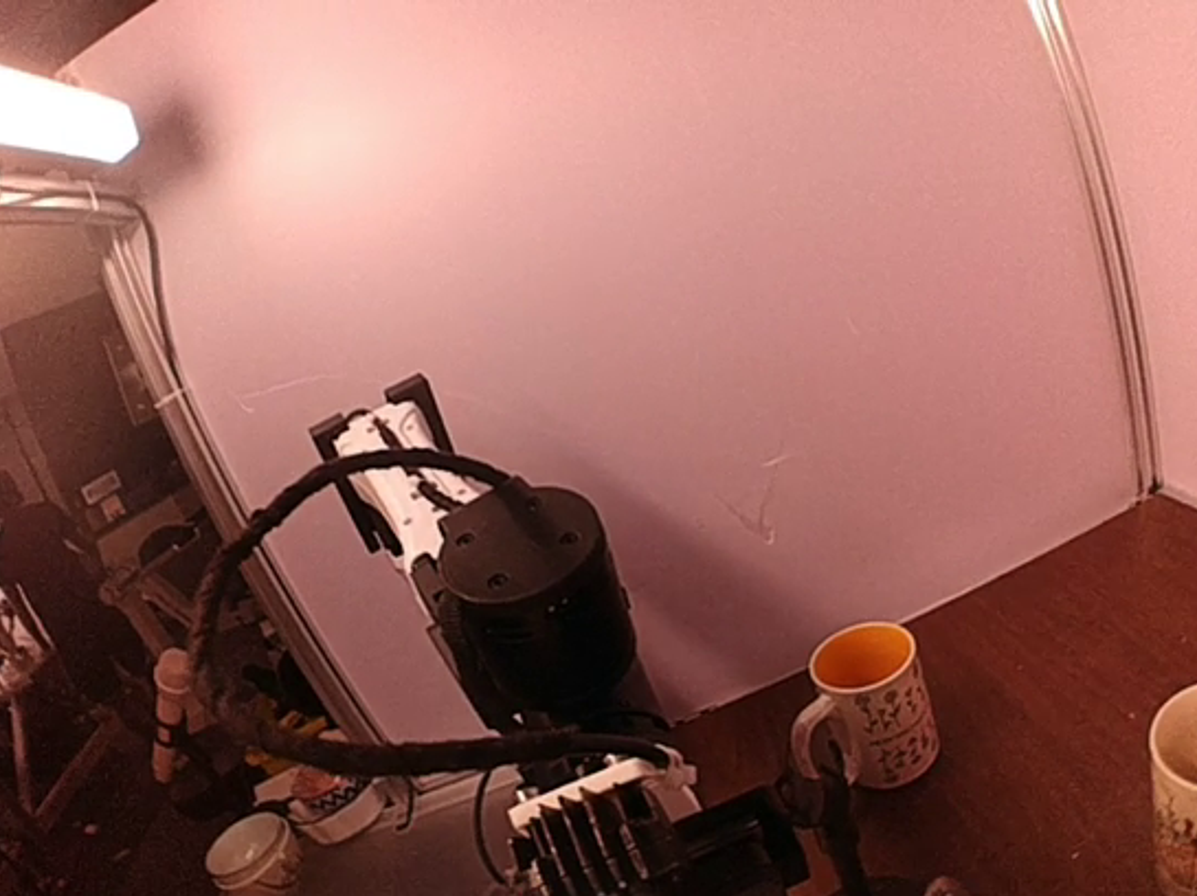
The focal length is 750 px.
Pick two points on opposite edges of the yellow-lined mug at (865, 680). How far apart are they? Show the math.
Actual size ≈ 13.6 cm
Opposite edges: (865, 624), (865, 785)
Size in pixels = 785 - 624 = 161 px
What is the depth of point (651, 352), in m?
0.712
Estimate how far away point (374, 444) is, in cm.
42.0
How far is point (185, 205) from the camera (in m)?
0.551
